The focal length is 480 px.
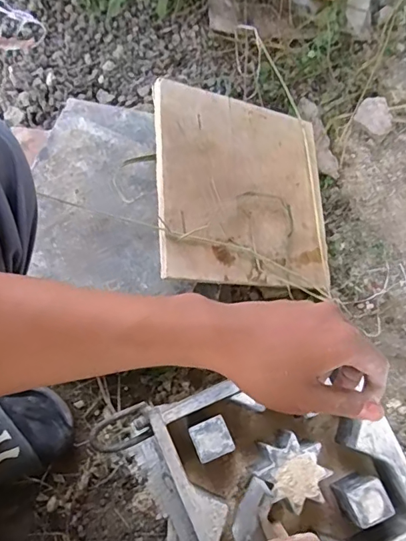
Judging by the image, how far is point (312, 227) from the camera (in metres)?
0.67

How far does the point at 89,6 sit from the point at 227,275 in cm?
47.2

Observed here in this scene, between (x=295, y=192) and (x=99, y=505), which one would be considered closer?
(x=99, y=505)

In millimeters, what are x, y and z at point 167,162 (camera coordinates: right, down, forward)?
(-41, -123, 566)

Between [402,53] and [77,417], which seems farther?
[402,53]

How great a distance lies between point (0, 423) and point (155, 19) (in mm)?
617

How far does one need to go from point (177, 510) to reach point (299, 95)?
0.61 m

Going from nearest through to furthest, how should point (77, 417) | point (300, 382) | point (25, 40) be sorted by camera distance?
point (300, 382) → point (77, 417) → point (25, 40)

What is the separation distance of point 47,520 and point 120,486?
9.8 cm

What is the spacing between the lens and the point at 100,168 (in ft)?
2.04

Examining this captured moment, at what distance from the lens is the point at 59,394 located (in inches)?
24.29

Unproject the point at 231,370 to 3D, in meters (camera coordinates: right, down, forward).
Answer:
(0.019, 0.067, 0.316)

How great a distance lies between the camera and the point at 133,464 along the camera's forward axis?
597 mm

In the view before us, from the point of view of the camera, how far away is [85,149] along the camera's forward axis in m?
0.62

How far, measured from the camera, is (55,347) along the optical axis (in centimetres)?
27.7

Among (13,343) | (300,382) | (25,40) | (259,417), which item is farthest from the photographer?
(25,40)

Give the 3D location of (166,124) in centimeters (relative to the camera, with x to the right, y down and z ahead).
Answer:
(-4.3, -16.7, 57.5)

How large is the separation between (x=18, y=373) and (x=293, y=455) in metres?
0.32

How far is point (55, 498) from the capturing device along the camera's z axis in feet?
1.89

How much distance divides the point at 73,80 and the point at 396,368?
60.7 cm

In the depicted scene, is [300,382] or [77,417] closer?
[300,382]

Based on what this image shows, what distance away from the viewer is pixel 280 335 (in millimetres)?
318

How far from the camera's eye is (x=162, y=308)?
311 millimetres
